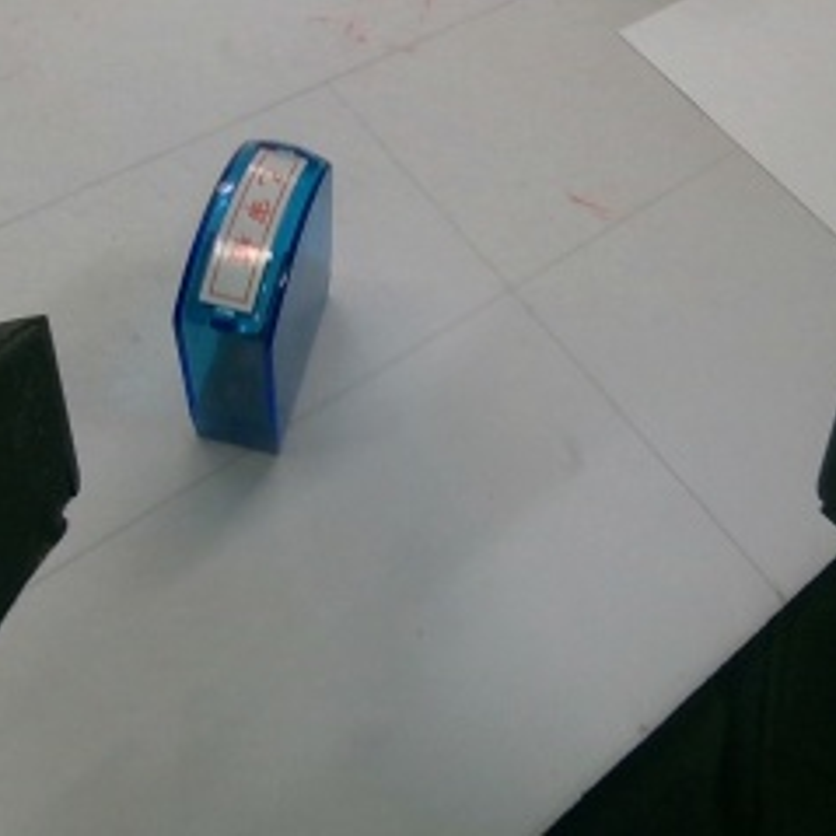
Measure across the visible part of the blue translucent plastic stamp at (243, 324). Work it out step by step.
Physical size ~ 6.6 cm
Opposite edges: (212, 435), (294, 149)
Size in pixels = sqrt((294 - 212)**2 + (435 - 149)**2) = 298 px
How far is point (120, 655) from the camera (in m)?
0.161
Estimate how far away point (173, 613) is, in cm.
16.5
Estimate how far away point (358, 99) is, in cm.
23.6
